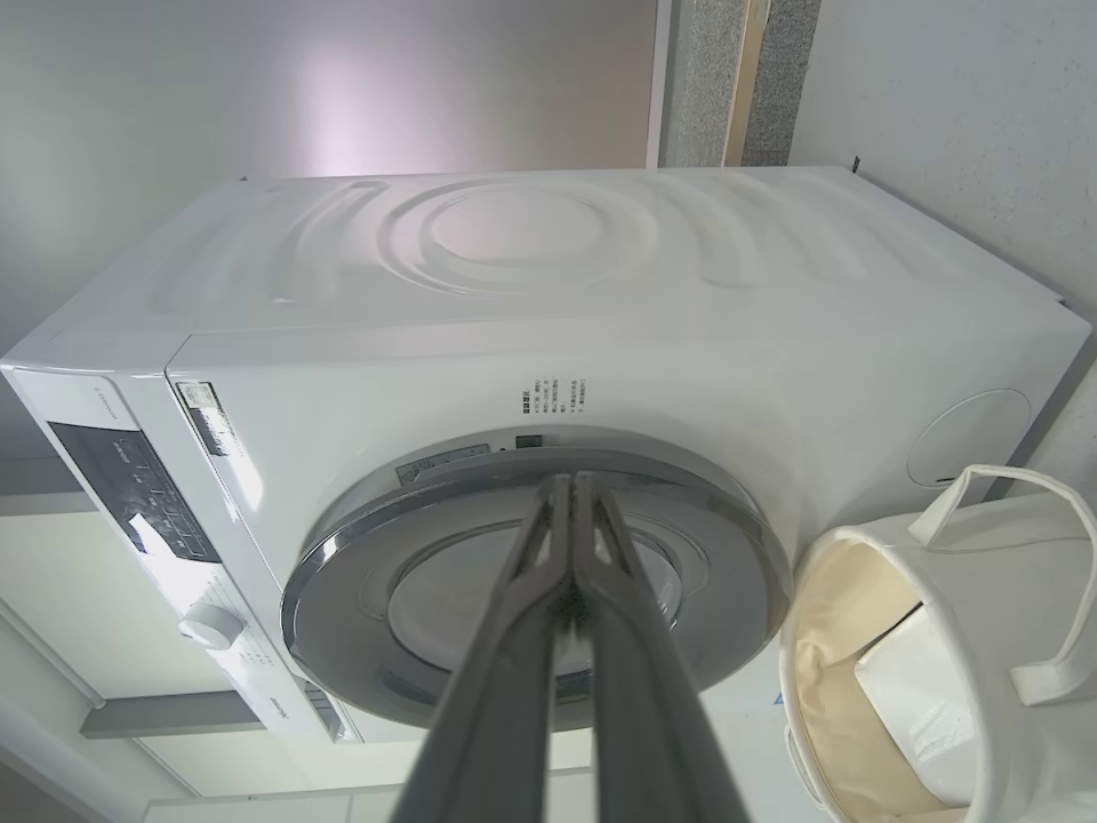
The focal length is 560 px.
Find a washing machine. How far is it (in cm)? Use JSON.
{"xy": [373, 346], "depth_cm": 40.5}
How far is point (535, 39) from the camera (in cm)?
108.6
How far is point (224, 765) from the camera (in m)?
2.17
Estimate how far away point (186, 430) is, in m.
0.42
